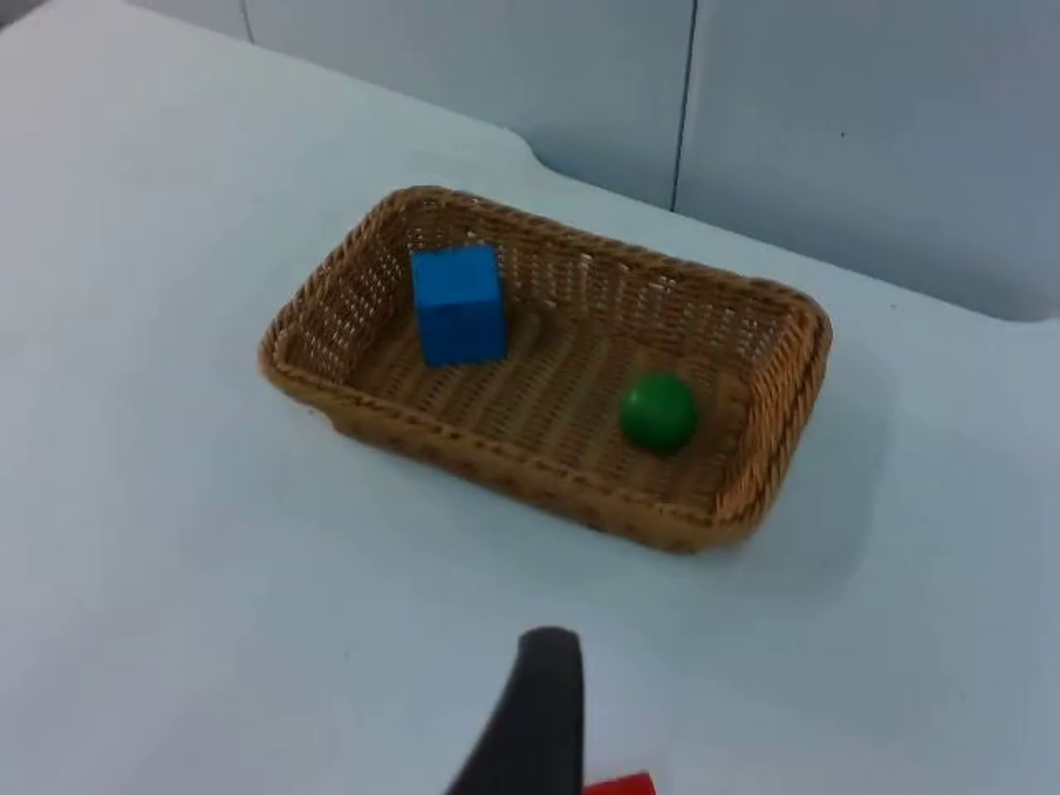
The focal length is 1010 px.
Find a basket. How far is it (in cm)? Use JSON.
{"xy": [512, 456], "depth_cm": 50.5}
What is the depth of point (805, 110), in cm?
64.3
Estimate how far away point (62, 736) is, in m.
0.489
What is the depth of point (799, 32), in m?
0.607
